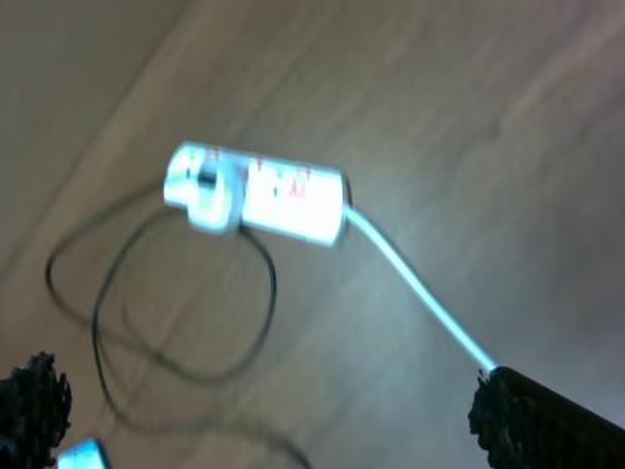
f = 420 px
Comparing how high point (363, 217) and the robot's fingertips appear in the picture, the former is higher.
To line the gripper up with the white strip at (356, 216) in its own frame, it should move 6.9 centimetres right and 8.2 centimetres down.
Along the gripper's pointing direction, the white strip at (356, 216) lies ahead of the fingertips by 30.1 centimetres.
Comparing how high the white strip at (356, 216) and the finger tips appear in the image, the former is higher.
